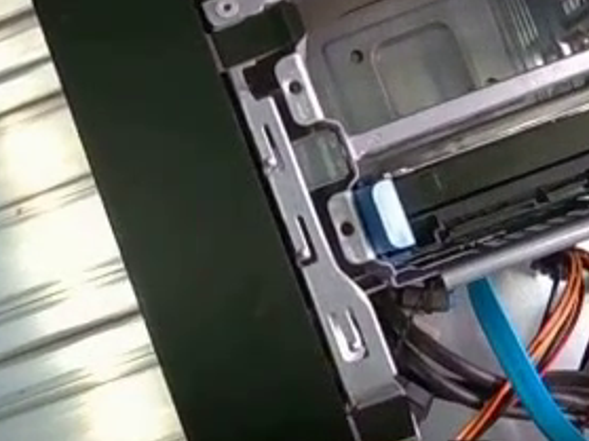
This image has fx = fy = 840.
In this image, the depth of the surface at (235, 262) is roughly 18.8 cm.
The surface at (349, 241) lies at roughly 20.2 cm from the camera.
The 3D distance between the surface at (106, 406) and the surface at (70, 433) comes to 2.0 cm.
